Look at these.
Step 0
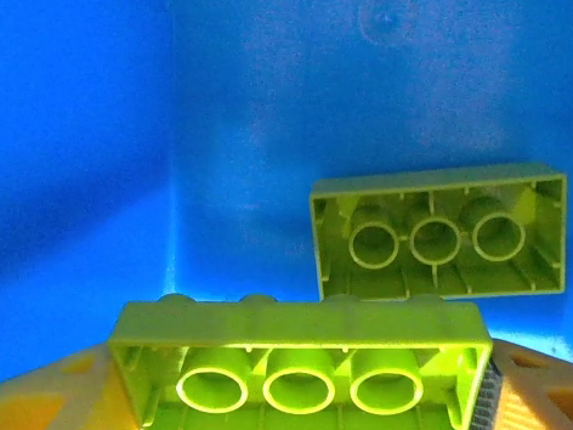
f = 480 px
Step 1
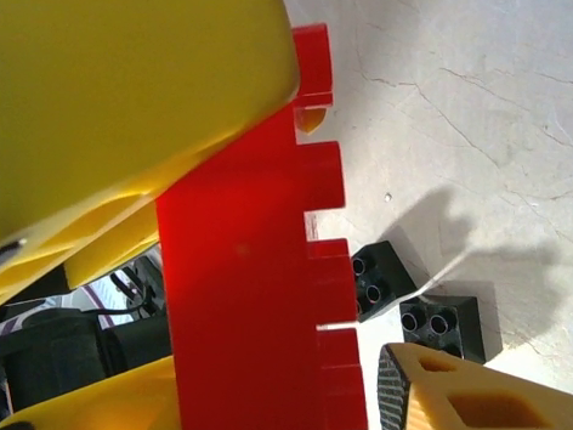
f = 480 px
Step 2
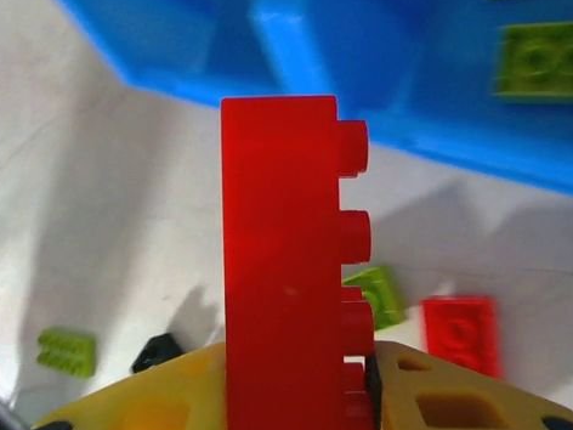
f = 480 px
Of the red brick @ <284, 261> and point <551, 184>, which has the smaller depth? red brick @ <284, 261>
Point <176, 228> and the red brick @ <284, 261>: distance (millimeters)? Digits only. 289
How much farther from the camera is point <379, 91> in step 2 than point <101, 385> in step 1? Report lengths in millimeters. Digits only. 157
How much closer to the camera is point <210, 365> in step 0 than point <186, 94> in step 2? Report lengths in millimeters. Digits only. 193
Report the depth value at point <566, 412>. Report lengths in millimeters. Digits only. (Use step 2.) 65
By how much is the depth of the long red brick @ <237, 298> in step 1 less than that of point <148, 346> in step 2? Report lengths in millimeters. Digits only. 282
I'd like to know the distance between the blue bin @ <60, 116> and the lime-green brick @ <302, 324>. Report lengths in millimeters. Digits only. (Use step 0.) 64
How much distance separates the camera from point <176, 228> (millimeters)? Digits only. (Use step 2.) 355
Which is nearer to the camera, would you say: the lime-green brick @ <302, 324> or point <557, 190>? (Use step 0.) lime-green brick @ <302, 324>
